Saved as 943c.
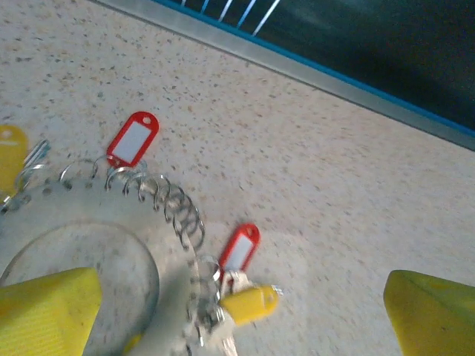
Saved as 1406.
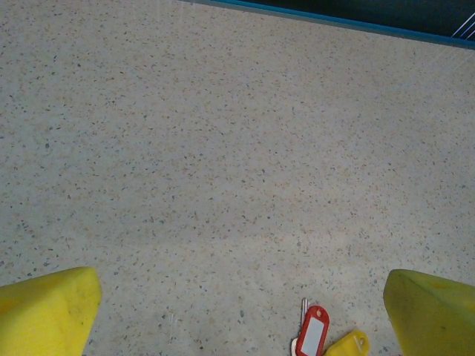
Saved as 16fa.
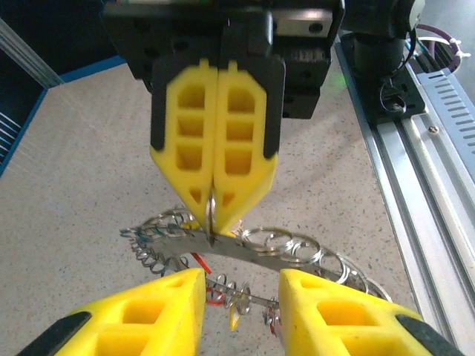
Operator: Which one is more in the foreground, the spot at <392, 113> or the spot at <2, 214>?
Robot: The spot at <392, 113>.
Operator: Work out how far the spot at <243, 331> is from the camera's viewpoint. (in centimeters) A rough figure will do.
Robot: 30 cm.
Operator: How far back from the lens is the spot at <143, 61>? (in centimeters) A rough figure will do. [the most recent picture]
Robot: 14 cm.
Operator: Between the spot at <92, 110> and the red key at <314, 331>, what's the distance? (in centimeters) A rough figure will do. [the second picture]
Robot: 30 cm.
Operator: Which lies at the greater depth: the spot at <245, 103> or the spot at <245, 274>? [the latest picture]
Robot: The spot at <245, 274>.
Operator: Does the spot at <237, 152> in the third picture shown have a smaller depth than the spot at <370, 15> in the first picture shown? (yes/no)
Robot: Yes.
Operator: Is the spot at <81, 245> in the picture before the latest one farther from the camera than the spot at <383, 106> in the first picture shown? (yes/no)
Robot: No.
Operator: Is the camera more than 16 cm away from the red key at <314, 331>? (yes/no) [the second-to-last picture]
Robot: Yes.
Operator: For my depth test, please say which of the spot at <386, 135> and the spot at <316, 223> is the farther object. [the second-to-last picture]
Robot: The spot at <386, 135>.
